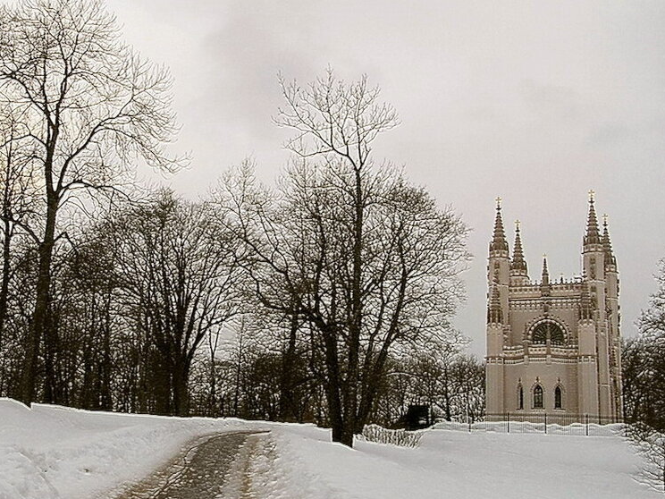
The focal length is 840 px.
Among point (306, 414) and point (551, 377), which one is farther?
point (551, 377)

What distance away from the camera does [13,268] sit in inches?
1312

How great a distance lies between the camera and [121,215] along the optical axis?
2887cm

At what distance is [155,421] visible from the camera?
31.6 m

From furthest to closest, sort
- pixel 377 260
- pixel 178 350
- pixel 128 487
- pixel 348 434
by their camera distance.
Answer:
pixel 178 350
pixel 377 260
pixel 348 434
pixel 128 487

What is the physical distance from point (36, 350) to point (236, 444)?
7.32m

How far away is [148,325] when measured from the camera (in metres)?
49.4

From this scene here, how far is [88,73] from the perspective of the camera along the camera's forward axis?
26.0 meters

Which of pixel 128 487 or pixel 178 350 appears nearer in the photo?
pixel 128 487

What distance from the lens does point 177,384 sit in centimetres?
4562

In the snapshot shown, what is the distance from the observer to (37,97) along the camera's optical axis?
2540 cm

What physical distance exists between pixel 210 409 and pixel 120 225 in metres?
32.3

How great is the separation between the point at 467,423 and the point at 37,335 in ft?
132

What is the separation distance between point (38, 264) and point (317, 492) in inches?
707

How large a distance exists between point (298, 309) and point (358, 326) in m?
2.53

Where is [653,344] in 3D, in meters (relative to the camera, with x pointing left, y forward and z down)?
(-13.34, 36.09, 3.94)

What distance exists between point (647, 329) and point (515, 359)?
154ft

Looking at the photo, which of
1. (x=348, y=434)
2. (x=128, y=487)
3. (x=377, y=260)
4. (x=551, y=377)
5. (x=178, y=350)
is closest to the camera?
(x=128, y=487)

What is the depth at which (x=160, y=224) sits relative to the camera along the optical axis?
48.0 metres

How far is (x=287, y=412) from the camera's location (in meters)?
52.7

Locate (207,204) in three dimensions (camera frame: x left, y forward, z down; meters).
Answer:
(7.41, 49.42, -2.68)

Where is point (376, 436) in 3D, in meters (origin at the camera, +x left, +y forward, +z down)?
(-1.79, 34.99, 7.68)

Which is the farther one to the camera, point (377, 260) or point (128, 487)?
point (377, 260)
